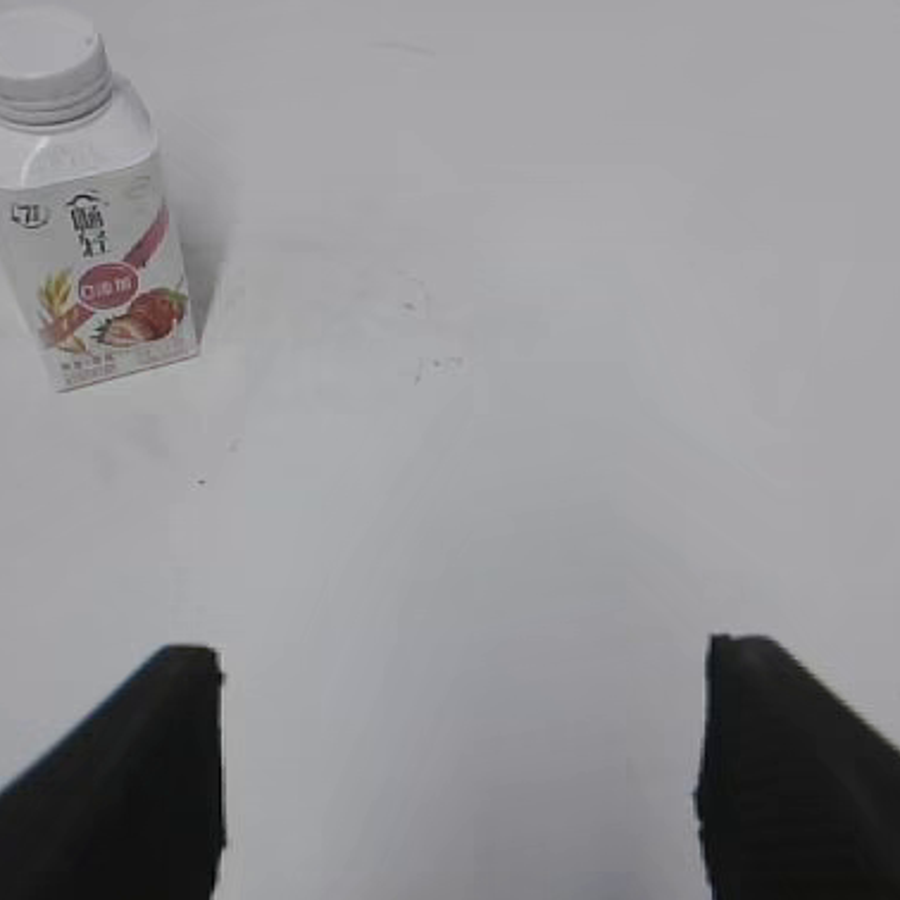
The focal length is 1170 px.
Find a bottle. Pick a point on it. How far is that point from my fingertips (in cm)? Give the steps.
Where the fingertips would meet: pixel (467, 730), depth ≈ 12.1 cm
Bottle: pixel (82, 253), depth ≈ 37.8 cm
Ahead = object depth − fingertip depth = 37.8 − 12.1 = 25.7 cm
Right of the fingertips ≈ -12.7 cm
Down from the fingertips ≈ -10.0 cm
Straight-line distance = √(ahead² + right² + down²) = √(25.7² + (-12.7)² + (-10.0)²) = 30.4 cm
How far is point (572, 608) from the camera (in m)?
0.393
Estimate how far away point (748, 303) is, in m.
0.484
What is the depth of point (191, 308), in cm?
46.1
